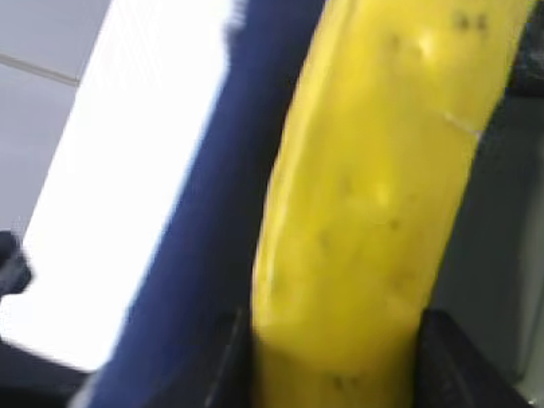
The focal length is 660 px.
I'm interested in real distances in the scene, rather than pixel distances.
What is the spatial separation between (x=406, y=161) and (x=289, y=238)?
0.021m

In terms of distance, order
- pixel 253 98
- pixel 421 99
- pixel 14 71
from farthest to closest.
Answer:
pixel 14 71, pixel 253 98, pixel 421 99

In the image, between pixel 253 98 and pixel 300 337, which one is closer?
pixel 300 337

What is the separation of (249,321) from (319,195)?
0.027 meters

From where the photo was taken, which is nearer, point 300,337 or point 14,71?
point 300,337

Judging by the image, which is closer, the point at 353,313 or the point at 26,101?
the point at 353,313

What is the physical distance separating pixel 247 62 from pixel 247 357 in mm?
58

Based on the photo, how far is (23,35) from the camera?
84.5 centimetres

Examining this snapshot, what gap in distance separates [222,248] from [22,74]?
79.7 cm

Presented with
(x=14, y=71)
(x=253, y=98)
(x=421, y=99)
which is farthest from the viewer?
(x=14, y=71)

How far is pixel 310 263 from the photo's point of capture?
3.87 inches

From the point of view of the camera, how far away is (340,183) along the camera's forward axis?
0.097 meters

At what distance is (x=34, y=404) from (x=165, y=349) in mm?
48

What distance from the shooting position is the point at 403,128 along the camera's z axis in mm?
96

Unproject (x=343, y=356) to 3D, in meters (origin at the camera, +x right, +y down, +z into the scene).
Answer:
(0.011, 0.023, 0.099)

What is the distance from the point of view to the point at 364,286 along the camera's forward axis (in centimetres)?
9.8

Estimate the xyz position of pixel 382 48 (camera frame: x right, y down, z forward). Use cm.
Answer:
(1.6, -2.2, 9.4)

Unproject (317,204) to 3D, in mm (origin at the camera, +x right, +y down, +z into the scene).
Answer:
(7, 0, 97)

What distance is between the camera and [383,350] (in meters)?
0.100

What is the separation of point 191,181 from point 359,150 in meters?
0.049

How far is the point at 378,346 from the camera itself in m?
0.100

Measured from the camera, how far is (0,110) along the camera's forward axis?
2.841ft

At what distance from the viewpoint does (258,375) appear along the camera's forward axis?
0.341 feet
